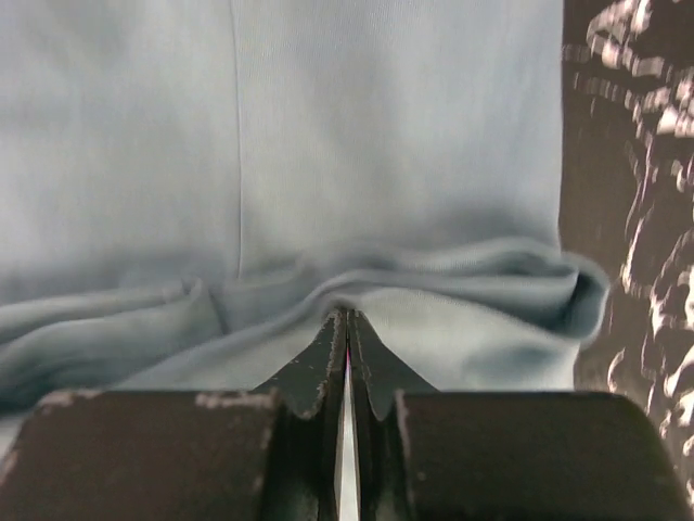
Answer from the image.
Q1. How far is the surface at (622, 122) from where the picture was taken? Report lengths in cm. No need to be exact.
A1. 15 cm.

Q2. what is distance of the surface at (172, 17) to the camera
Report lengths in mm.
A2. 139 mm.

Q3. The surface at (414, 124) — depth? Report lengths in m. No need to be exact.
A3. 0.15 m.

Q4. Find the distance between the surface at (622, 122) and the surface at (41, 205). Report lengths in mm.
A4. 216 mm.

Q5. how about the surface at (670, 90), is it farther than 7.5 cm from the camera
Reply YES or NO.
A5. YES.

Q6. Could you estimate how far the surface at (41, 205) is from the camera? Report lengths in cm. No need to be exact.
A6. 16 cm.

